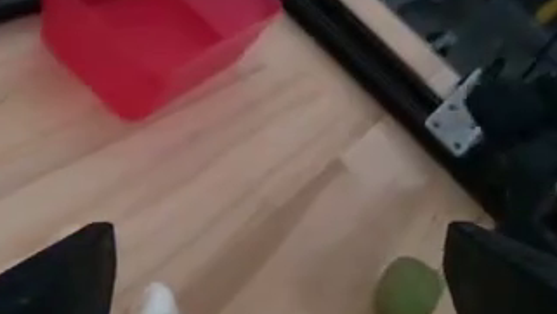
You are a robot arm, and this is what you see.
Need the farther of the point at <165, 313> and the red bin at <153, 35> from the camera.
red bin at <153, 35>
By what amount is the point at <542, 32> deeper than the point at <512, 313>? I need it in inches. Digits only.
110.9
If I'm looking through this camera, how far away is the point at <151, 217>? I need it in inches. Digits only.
15.3
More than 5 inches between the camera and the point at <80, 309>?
no
